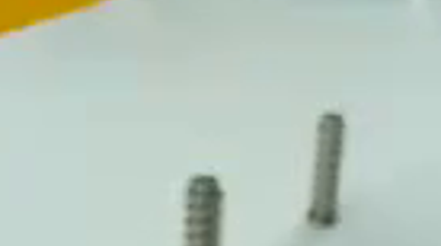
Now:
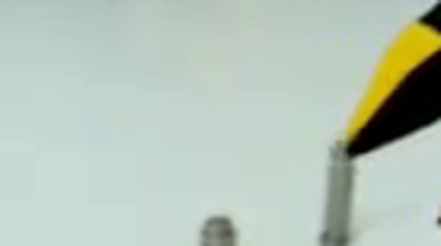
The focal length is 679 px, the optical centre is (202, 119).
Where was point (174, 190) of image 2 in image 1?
[155, 169]
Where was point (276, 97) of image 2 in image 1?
[259, 88]
